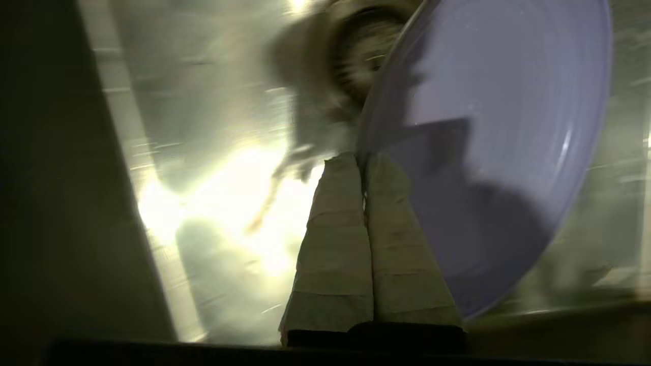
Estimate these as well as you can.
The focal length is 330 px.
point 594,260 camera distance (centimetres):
35.0
